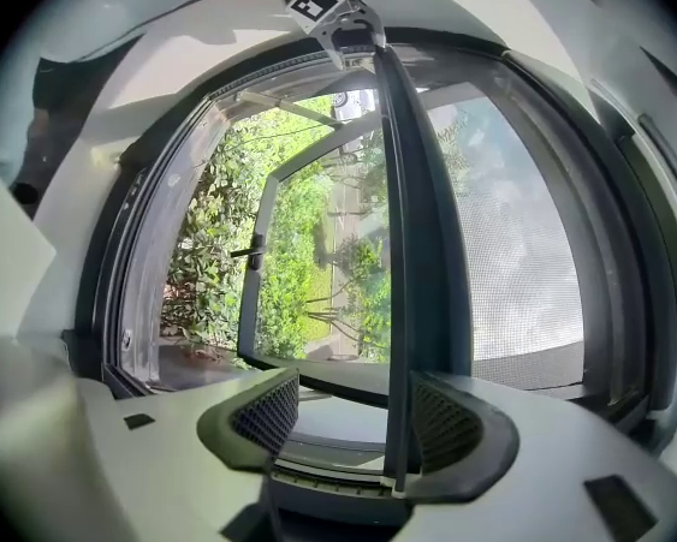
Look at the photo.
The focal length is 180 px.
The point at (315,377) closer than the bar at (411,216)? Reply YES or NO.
NO
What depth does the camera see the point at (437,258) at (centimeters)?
The depth is 9.6 cm.
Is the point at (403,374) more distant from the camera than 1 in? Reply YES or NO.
YES
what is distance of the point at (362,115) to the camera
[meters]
Roughly 0.427 m.
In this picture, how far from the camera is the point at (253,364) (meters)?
That's 0.424 m.
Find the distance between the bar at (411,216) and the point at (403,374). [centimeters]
approx 9.2 cm
